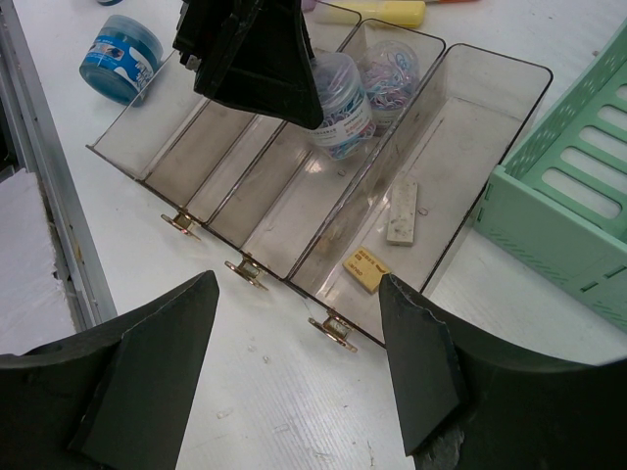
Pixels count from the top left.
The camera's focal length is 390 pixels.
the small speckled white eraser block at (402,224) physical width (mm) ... 19
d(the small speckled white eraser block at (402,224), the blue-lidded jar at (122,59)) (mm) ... 338
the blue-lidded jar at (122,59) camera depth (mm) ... 399
